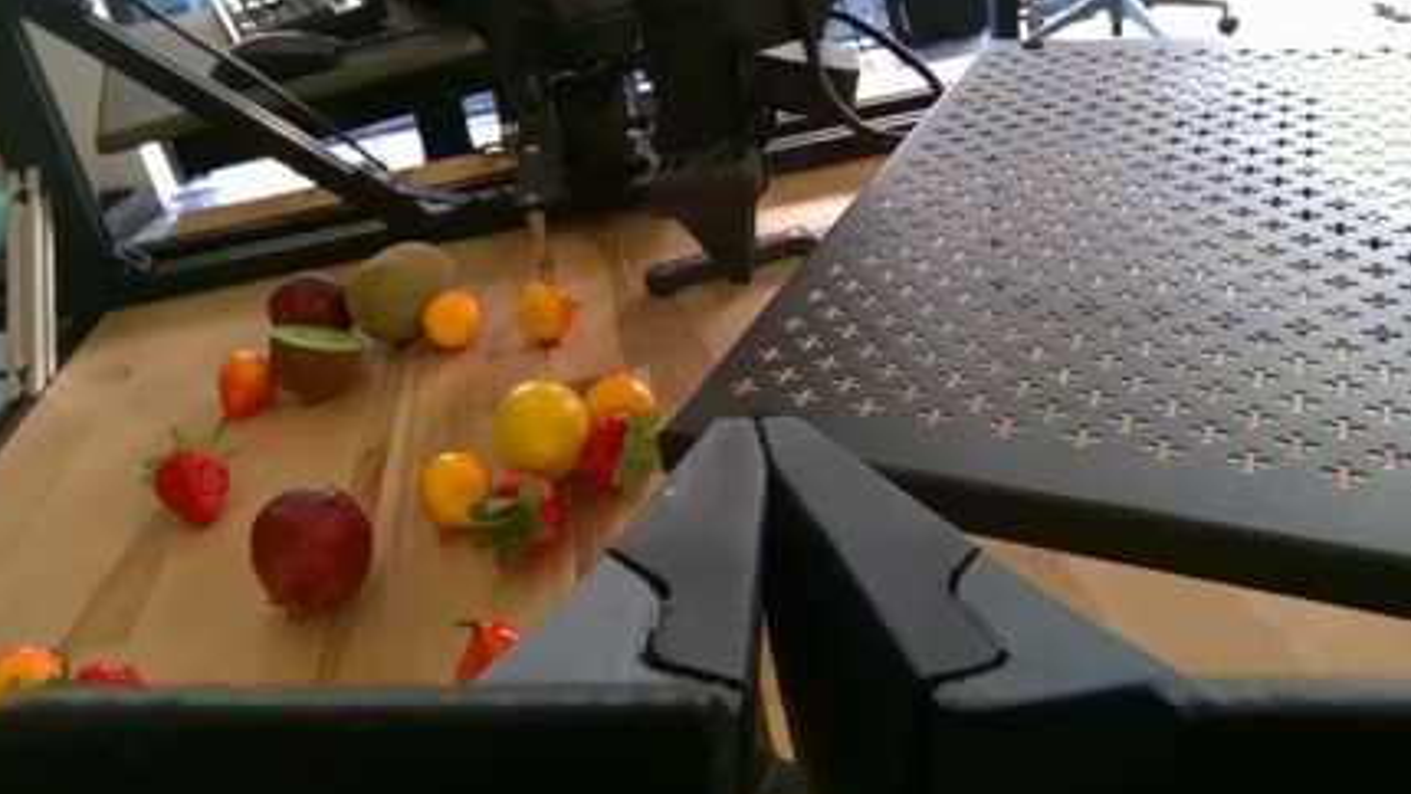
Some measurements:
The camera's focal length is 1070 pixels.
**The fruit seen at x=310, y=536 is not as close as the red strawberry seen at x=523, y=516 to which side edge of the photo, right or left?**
right

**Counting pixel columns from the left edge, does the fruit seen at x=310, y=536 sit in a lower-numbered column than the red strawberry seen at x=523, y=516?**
yes

